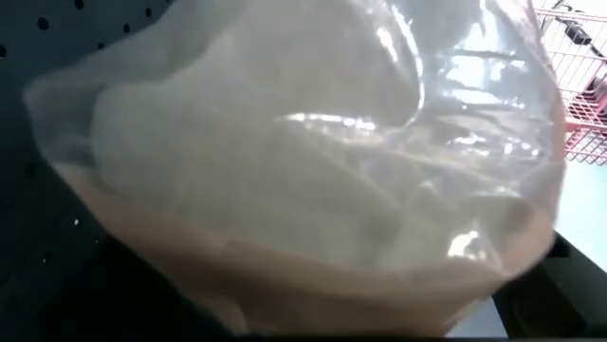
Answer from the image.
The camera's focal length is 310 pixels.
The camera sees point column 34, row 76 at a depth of 16cm.
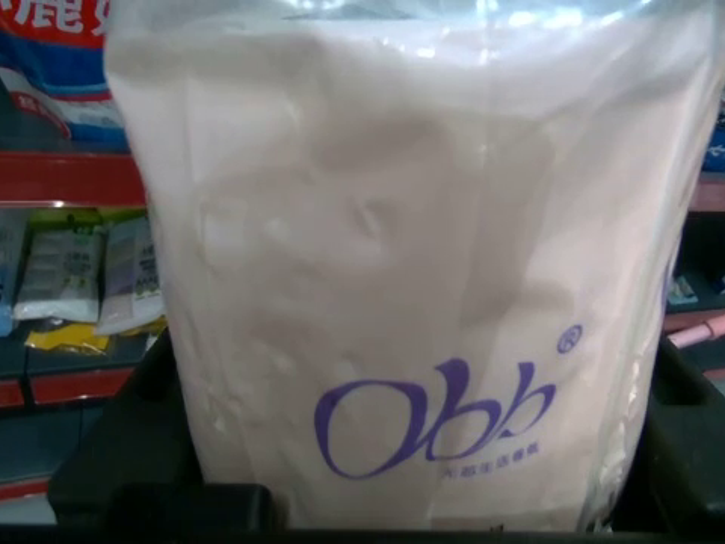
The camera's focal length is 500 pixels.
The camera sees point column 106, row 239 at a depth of 74cm.
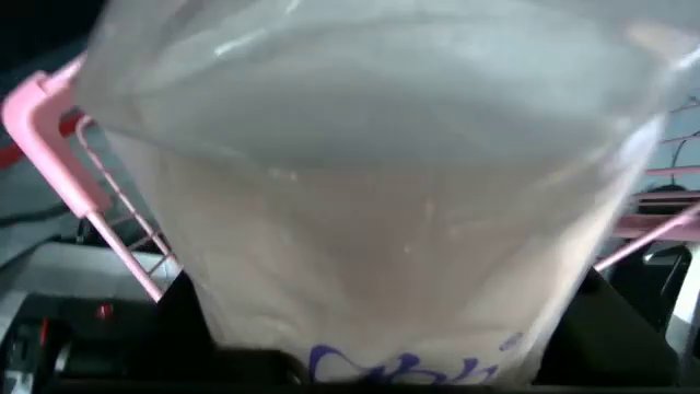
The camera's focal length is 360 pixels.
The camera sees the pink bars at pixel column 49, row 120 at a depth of 23cm.
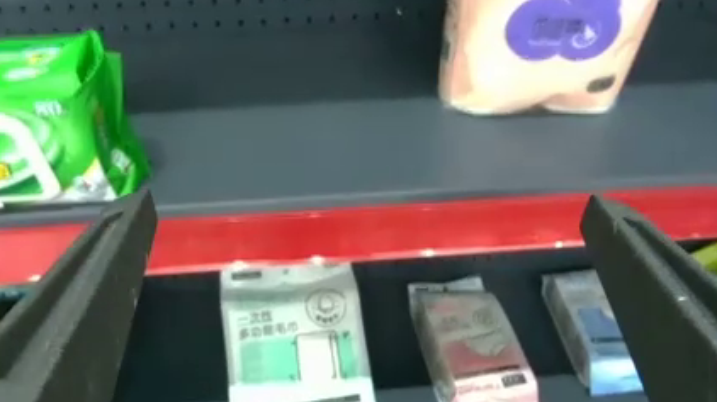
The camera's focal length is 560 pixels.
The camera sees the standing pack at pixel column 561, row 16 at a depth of 43cm.
